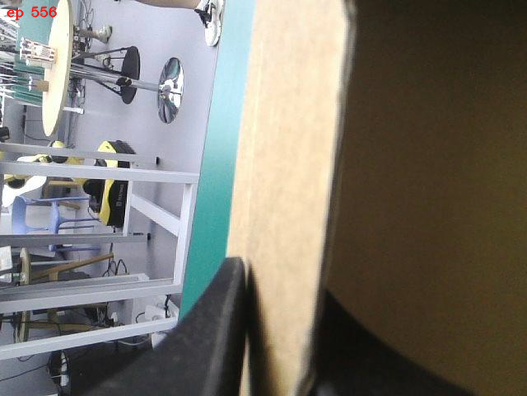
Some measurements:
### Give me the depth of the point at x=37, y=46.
2.65 m

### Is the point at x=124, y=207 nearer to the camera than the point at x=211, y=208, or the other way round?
The point at x=211, y=208

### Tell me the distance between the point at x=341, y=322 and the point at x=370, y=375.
0.02 m

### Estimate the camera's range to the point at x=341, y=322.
0.08 m

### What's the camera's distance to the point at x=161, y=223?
2.97 m

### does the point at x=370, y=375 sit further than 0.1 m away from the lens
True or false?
False

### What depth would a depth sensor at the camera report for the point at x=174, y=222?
2.78 m

